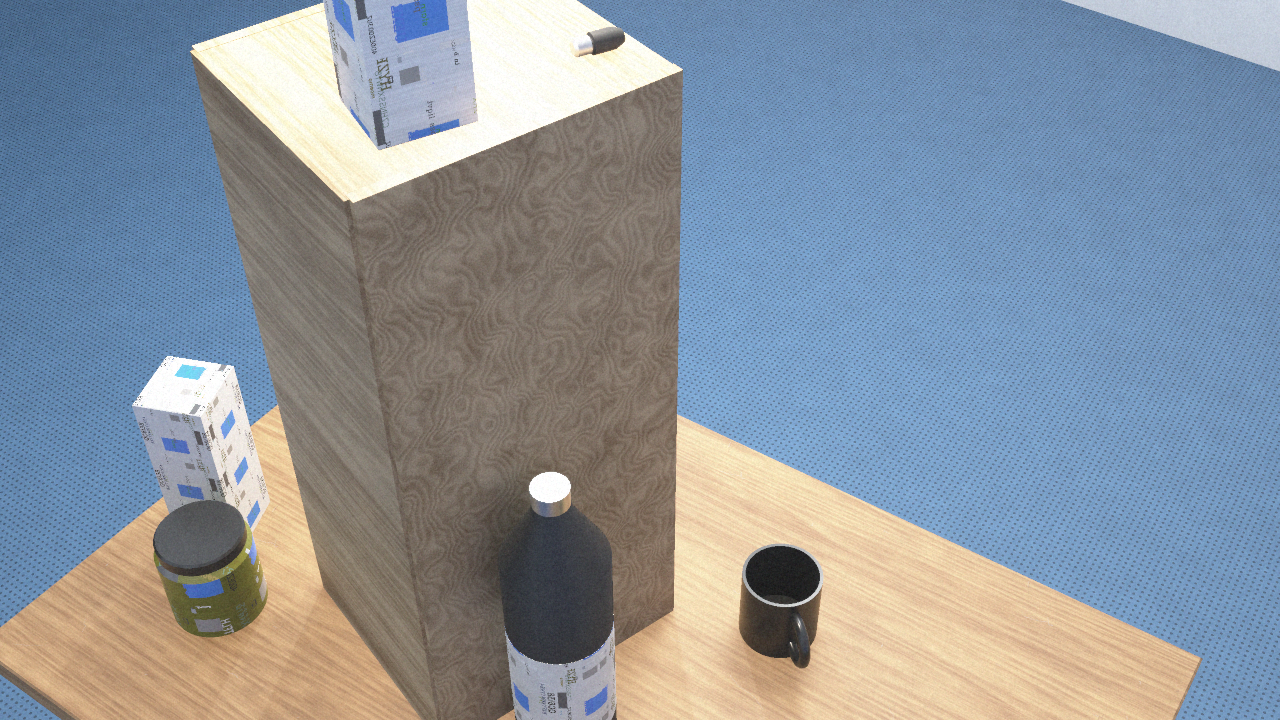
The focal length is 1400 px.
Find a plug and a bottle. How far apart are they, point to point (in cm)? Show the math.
Plug: pixel (597, 41), depth ≈ 94.0 cm
Bottle: pixel (558, 609), depth ≈ 104.9 cm
Difference in the image plane ≈ 40.2 cm
Depth difference = 104.9 - 94.0 = 10.9 cm
Total distance = sqrt(difference in the image plane^2 + depth difference^2) = sqrt(40.2^2 + 10.9^2) = 41.7 cm
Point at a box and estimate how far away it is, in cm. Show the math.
Position in the image: (201, 437)
Edge pixels: (151, 460), (251, 433)
Apparent span = sqrt((251 - 151)^2 + (460 - 433)^2) = 104 px
Physical span ≈ 9.4 cm
Depth = focal length * physical span / apparent span = 1400 * 9.4 / 104 = 126.5 cm
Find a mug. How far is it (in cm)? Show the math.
Position in the image: (780, 585)
Edge pixels: (772, 657), (786, 544)
Apparent span = sqrt((786 - 772)^2 + (657 - 544)^2) = 114 px
Physical span ≈ 10.3 cm
Depth = focal length * physical span / apparent span = 1400 * 10.3 / 114 = 126.5 cm
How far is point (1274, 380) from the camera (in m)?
2.47
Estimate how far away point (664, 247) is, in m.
1.02
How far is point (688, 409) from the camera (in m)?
2.42
